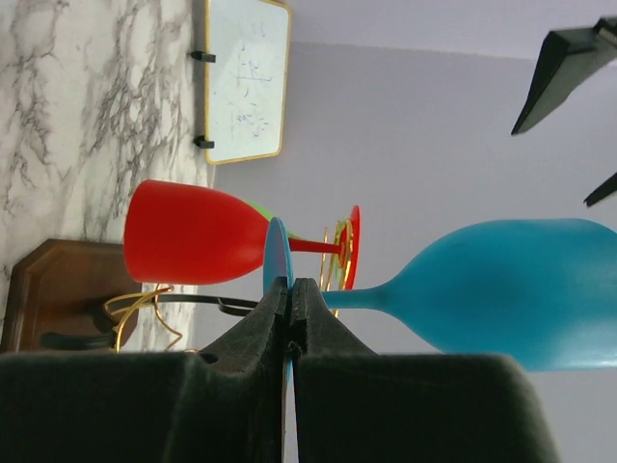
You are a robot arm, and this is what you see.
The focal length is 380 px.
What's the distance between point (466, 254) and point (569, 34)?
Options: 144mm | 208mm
208mm
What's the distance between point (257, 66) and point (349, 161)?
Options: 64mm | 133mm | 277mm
277mm
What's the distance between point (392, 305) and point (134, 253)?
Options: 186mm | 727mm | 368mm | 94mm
186mm
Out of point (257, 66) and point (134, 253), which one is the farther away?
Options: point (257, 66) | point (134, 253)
point (257, 66)
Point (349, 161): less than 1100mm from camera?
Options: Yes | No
Yes
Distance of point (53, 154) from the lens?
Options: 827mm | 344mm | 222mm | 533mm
344mm
